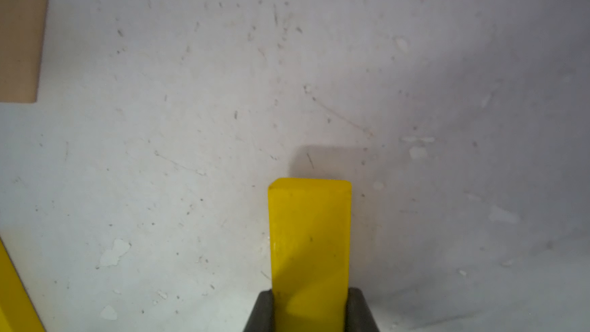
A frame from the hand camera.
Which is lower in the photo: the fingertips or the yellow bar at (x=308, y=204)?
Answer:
the fingertips
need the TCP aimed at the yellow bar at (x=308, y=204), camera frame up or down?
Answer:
up
